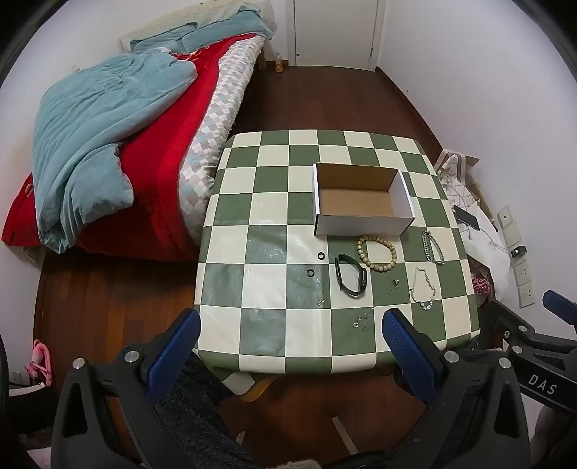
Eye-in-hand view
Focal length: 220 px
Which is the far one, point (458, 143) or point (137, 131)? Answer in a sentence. Of point (458, 143) and point (137, 131), the more remote from the camera is point (458, 143).
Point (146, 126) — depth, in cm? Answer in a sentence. The estimated depth of point (146, 126) from the camera is 52.2 cm.
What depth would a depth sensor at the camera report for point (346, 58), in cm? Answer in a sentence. From where the picture was taken, point (346, 58) is about 163.9 cm away.
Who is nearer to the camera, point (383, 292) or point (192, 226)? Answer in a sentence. In the comparison between point (383, 292) and point (192, 226), the closer to the camera is point (383, 292).
